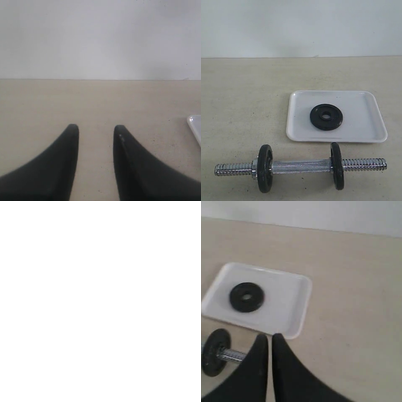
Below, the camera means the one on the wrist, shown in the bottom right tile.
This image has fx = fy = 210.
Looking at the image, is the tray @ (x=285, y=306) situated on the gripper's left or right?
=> right
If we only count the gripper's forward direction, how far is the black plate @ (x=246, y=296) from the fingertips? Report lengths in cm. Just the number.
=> 40.1
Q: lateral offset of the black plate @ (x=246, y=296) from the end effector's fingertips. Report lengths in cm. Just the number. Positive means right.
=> -6.1
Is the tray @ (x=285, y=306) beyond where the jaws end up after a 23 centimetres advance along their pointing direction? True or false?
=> True.
